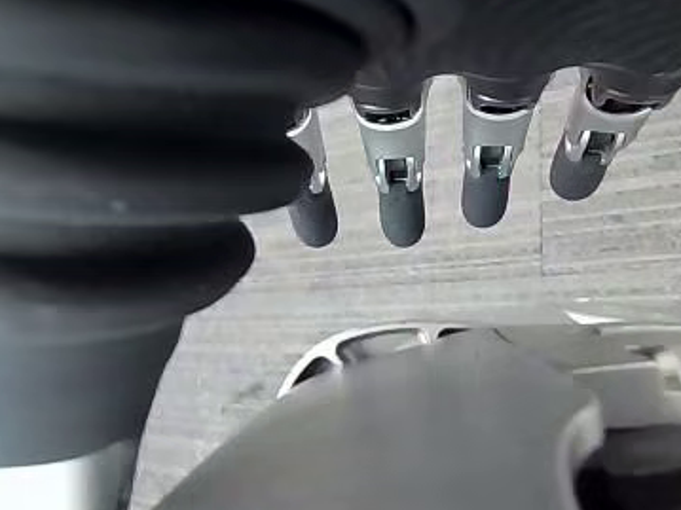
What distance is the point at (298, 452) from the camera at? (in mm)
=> 75 mm from the camera.
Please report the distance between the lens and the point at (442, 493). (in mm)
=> The depth is 65 mm.
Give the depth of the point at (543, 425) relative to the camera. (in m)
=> It's about 0.07 m away.
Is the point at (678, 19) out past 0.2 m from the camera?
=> No.
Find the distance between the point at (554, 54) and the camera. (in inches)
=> I'd say 4 in.
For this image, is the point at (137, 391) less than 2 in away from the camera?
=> No.
